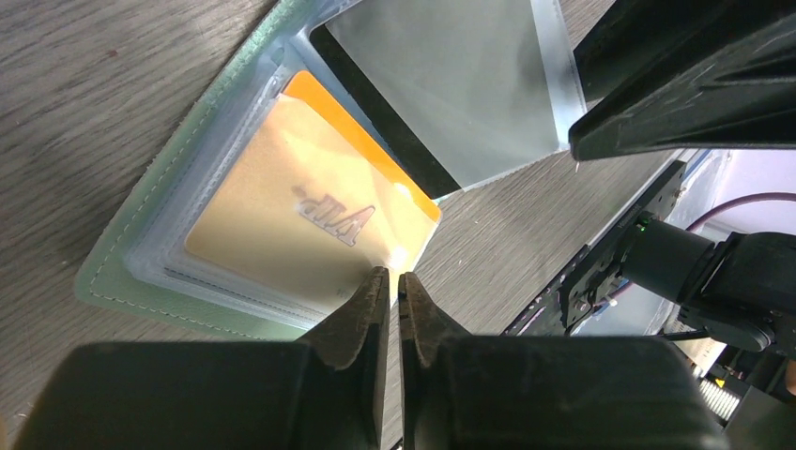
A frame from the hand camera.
Q1. Say the depth of the tan-orange credit card.
A1. 12.0 cm.

Q2. Does the tan-orange credit card measure wider than 7.4 cm across?
A2. No.

